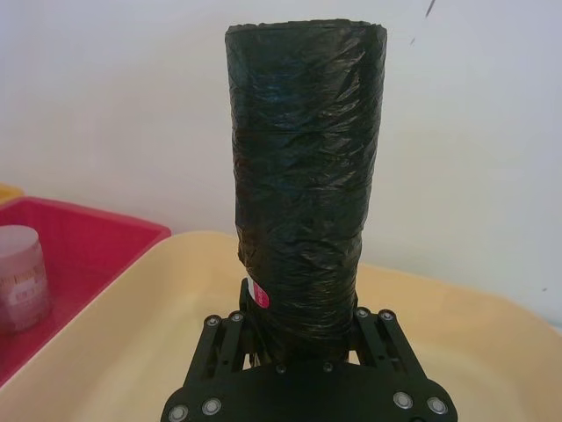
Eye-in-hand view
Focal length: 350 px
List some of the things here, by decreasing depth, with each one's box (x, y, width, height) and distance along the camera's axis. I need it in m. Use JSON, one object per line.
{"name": "yellow plastic bin", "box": [0, 183, 24, 21], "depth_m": 0.377}
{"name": "red plastic bin", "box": [0, 197, 170, 190], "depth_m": 0.375}
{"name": "pink jar", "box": [0, 225, 51, 108], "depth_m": 0.287}
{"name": "beige plastic bin", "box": [0, 233, 562, 189], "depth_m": 0.281}

